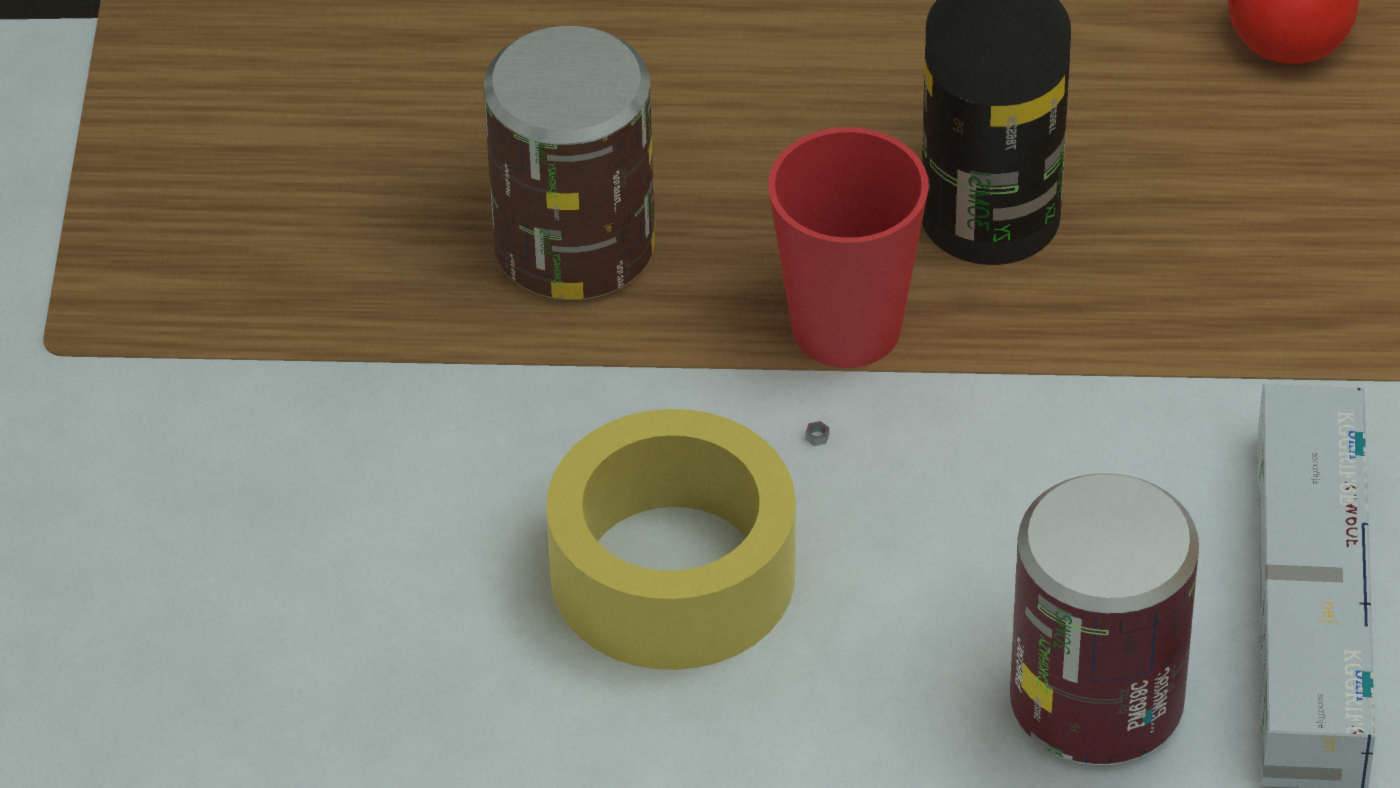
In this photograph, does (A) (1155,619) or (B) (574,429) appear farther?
(B) (574,429)

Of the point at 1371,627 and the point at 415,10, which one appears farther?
the point at 415,10

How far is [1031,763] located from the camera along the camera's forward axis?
209.3 cm

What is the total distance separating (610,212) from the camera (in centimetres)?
222.9

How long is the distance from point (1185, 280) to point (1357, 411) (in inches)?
5.35

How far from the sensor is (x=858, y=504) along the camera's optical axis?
218.9cm

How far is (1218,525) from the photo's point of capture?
217.8 cm

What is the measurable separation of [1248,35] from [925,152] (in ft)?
0.609

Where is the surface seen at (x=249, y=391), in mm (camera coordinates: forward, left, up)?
(2238, 203, 1)

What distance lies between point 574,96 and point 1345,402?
0.365 m

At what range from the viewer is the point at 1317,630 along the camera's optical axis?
2.089 meters

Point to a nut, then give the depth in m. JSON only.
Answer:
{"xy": [817, 428], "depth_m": 2.216}

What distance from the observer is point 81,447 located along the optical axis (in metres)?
2.218

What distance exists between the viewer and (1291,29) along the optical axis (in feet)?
7.637

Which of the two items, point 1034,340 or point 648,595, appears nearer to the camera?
point 648,595

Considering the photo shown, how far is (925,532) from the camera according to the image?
2.178m

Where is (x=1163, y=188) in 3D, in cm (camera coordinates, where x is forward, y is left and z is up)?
(231.2, -21.5, 9.6)

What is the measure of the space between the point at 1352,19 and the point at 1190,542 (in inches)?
16.04
